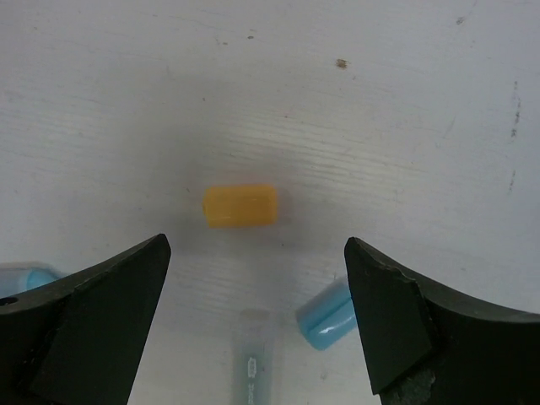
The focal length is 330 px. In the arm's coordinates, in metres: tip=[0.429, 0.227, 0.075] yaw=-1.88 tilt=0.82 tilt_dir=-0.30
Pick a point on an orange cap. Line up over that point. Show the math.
Orange cap: at (246, 204)
Spot straight below the gripper: (261, 228)
Error right in the image ~ -0.007 m
Error up in the image ~ 0.017 m
Image right, in the arm's axes = (cos(yaw), sin(yaw)) = (cos(-1.88), sin(-1.88)) = (-0.304, -0.953)
Image up, in the arm's axes = (-sin(yaw), cos(yaw)) = (0.953, -0.304)
Move = error right * image right + error up * image up = -0.007 * (-0.304, -0.953) + 0.017 * (0.953, -0.304) = (0.018, 0.002) m
New position = tip + move = (0.429, 0.227) + (0.018, 0.002) = (0.447, 0.229) m
Distance to move = sqrt(0.018**2 + 0.002**2) = 0.018 m
Lined up already (within 0.02 m)? 0.018 < 0.02, so yes
